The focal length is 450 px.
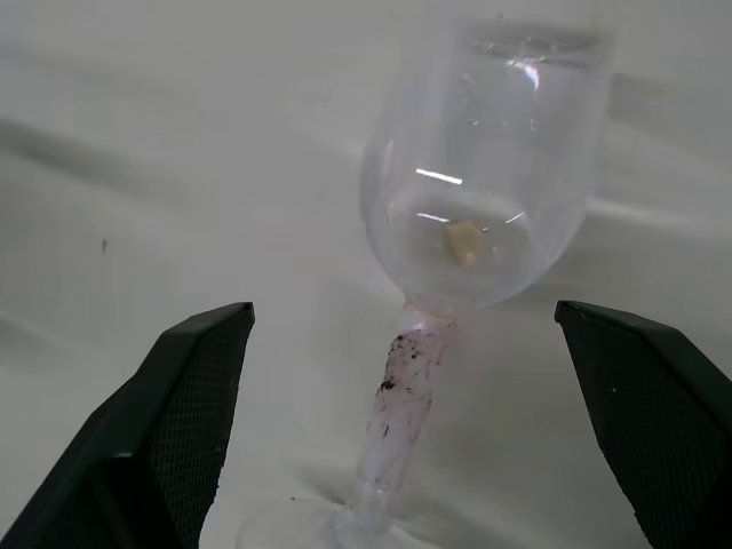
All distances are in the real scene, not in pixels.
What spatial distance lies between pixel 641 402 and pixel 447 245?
7.9cm

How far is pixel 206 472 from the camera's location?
74 millimetres

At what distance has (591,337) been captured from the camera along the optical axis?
0.089m

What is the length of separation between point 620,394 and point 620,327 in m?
0.012

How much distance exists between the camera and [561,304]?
0.335 ft

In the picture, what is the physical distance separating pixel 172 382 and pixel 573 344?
80 mm

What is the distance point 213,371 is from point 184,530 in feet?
0.079

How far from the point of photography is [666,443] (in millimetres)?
67

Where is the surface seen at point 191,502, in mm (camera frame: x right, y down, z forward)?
(-25, 35, 68)

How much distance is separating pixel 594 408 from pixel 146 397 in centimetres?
8.1

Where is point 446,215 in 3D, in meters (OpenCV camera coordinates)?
(0.028, -0.019, 0.147)

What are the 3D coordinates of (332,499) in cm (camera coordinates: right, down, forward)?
(-0.9, 7.2, 14.3)

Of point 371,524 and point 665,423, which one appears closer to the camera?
point 665,423

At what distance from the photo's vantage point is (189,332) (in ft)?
0.251

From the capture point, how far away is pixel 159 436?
0.196 feet

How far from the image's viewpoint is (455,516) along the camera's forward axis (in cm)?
13.3

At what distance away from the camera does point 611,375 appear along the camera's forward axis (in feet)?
0.270

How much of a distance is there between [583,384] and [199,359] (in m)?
0.075

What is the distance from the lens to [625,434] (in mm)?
77

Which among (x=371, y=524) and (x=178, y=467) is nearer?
(x=178, y=467)
